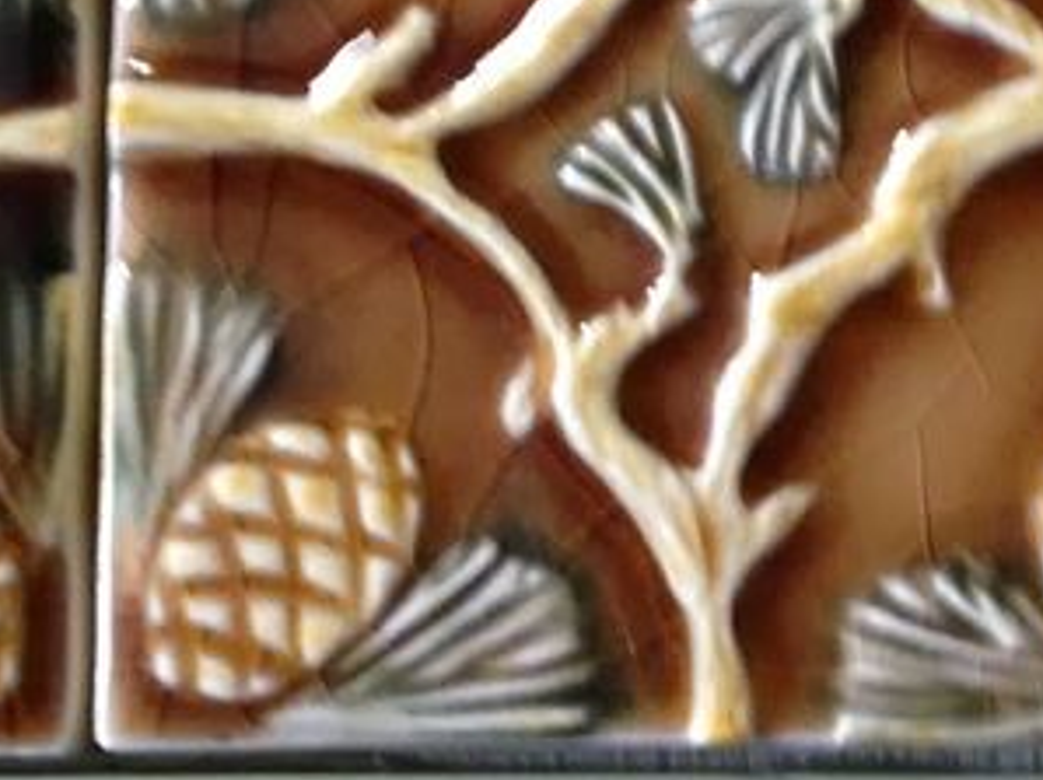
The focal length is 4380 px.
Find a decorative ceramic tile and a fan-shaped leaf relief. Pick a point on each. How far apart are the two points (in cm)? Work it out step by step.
Decorative ceramic tile: pixel (733, 134), depth ≈ 53.7 cm
Fan-shaped leaf relief: pixel (463, 659), depth ≈ 53.0 cm
Difference in the image plane ≈ 7.1 cm
Depth difference = 53.7 - 53.0 = 0.7 cm
Total distance = sqrt(difference in the image plane^2 + depth difference^2) = sqrt(7.1^2 + 0.7^2) = 7.1 cm
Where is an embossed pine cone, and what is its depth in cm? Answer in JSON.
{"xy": [278, 557], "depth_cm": 53.2}
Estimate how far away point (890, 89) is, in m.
0.54
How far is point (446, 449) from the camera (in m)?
0.54
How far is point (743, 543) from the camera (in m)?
0.53
